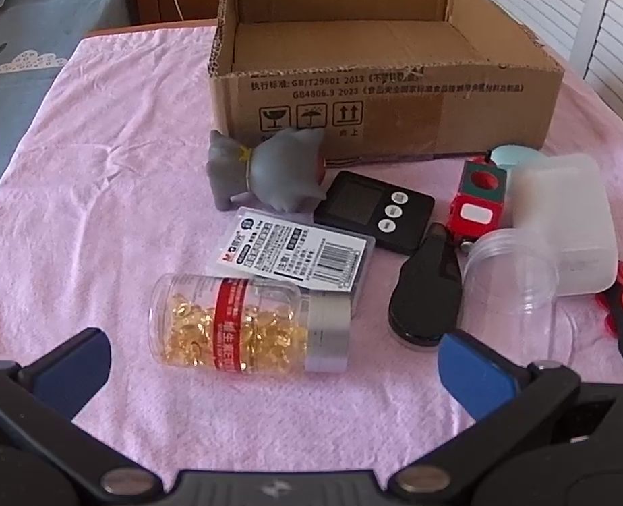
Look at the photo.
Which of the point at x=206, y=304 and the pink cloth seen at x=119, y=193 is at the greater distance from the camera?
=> The pink cloth seen at x=119, y=193 is further away.
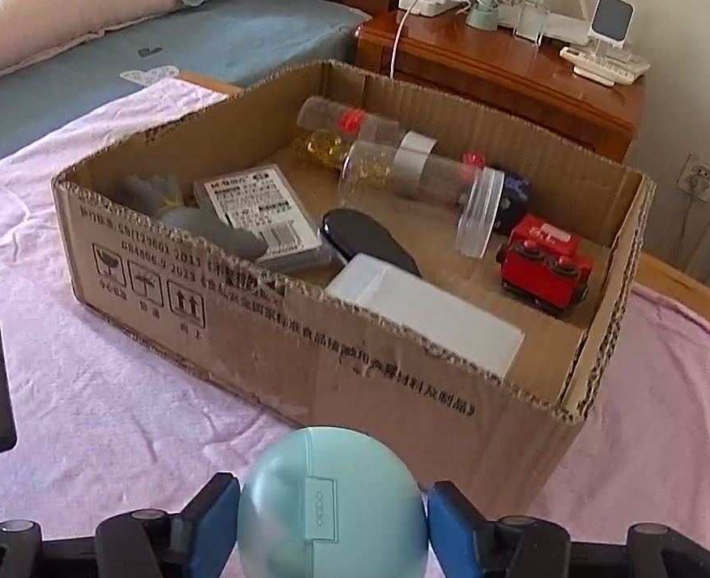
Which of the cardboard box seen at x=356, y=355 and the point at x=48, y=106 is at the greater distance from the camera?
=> The point at x=48, y=106 is further away.
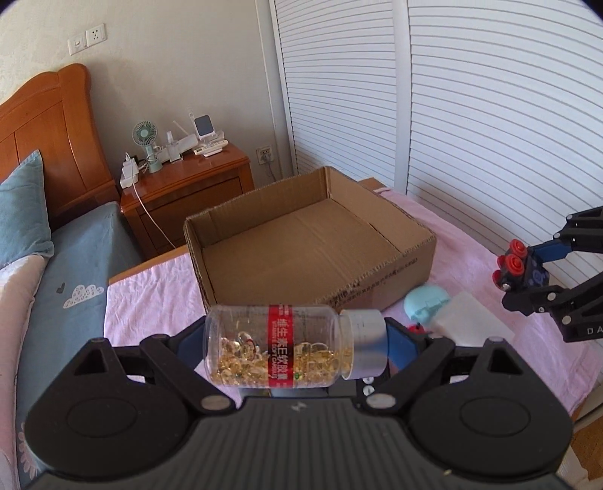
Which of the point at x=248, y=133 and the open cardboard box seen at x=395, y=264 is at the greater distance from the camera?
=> The point at x=248, y=133 is further away.
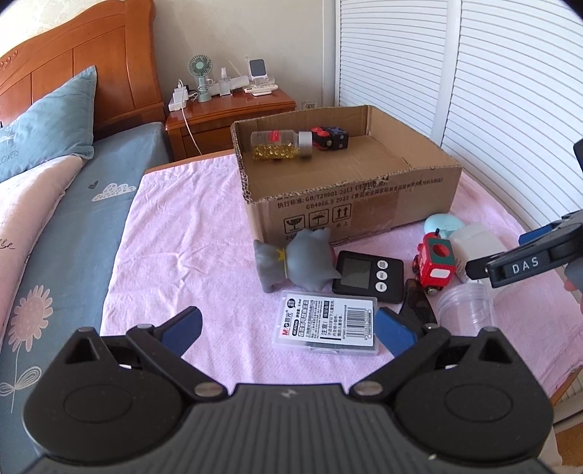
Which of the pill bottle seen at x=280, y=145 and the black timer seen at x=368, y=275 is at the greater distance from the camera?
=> The pill bottle is further away.
